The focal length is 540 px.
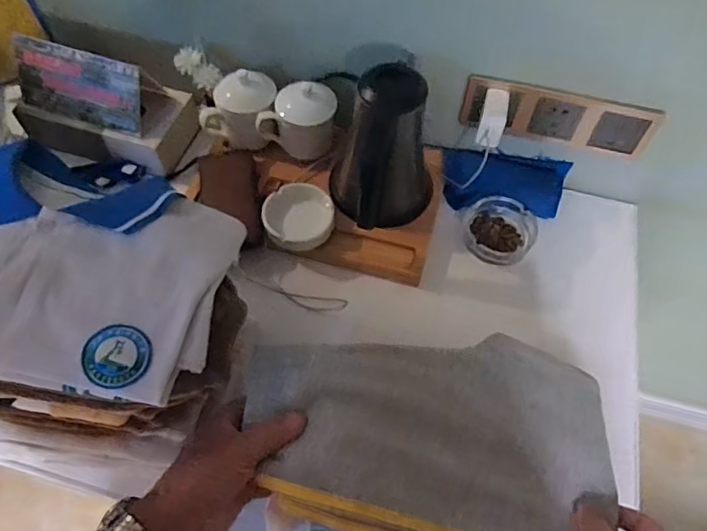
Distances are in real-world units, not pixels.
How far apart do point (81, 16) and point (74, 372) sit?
0.71 meters

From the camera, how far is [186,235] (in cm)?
50.6

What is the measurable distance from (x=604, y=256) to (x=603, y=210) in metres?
0.09

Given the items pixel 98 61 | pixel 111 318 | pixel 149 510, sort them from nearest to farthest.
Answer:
pixel 149 510, pixel 111 318, pixel 98 61

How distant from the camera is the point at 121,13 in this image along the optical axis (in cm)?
89.5

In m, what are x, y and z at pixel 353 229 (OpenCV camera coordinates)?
(0.000, -0.051, 0.769)

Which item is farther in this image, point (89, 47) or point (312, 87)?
point (89, 47)

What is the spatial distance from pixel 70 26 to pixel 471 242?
751mm

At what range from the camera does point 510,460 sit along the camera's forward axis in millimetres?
488

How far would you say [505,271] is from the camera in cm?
77.5

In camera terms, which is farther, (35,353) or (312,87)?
(312,87)

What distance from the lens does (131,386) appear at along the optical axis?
43.6cm

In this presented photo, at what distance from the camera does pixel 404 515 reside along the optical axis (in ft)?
1.49

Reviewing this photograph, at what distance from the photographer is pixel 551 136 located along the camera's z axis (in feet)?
2.54

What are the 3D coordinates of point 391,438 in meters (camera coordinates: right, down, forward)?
(0.034, 0.153, 0.478)

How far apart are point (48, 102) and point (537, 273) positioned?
761 mm

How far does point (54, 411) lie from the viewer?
0.50 meters

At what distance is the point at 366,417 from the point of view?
1.600 ft

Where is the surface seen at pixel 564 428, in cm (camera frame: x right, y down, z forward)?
(20.3, 15.6, 52.0)

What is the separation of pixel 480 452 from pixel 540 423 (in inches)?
2.88

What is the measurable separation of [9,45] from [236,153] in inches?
16.10

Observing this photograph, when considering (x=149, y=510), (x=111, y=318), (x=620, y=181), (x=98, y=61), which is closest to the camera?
(x=149, y=510)

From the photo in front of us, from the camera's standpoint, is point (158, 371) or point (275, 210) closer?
point (158, 371)
